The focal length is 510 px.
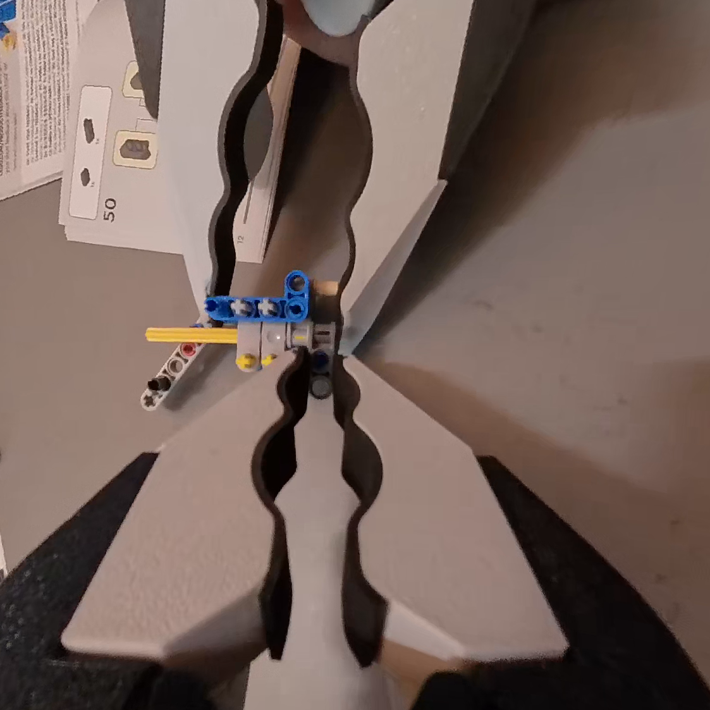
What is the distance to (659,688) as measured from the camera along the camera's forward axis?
0.193 feet

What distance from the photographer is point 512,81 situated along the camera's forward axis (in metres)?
0.200

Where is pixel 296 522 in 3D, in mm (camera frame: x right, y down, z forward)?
(-21, 58, 165)

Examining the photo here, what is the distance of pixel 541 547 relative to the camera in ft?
0.255

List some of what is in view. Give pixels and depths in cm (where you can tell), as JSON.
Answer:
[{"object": "small dark grey connector", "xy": [321, 385]}, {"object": "black pin", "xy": [157, 384], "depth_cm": 17.6}, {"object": "instruction booklet", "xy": [104, 173], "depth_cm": 22.7}]

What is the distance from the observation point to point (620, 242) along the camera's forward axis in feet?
0.561

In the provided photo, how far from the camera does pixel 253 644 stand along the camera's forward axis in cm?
6.6

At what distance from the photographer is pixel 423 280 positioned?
18.3cm

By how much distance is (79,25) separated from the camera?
0.869ft

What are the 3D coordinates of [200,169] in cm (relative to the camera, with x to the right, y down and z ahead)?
(-4.5, -5.0, 14.7)

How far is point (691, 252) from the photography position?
0.540 ft
